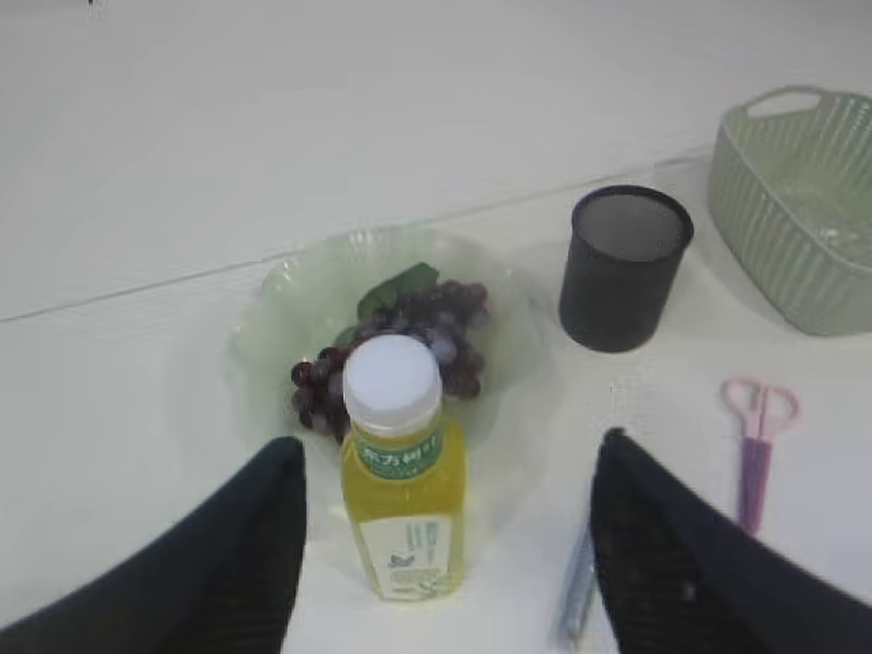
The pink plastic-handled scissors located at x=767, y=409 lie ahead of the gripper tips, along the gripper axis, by 32.6 cm.
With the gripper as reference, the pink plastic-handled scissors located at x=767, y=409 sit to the right.
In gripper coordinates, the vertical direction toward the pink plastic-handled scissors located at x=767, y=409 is down.
